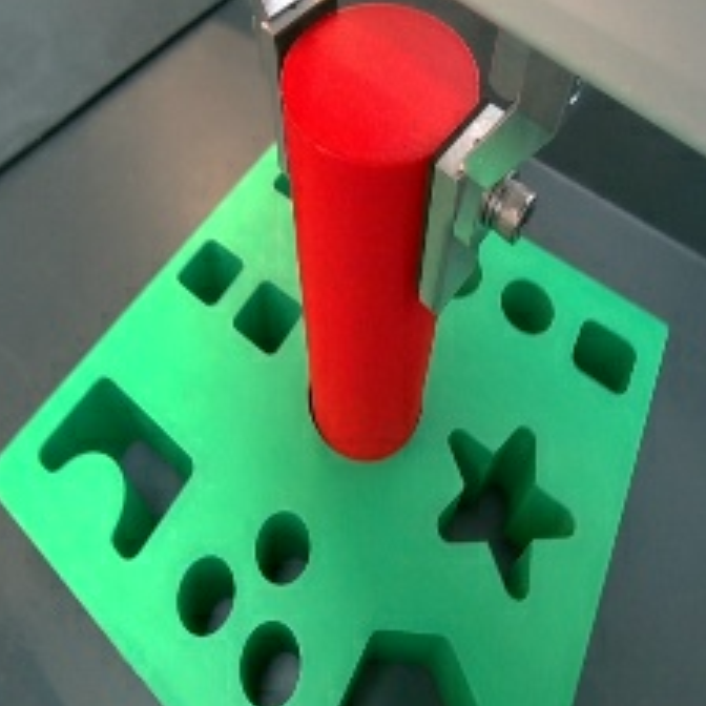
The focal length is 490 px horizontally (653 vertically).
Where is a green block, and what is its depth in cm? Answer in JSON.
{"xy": [140, 518], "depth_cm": 21.7}
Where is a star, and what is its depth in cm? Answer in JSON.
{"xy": [499, 502], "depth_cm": 24.9}
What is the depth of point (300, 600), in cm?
18.5
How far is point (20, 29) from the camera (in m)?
0.368
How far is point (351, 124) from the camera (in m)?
0.116
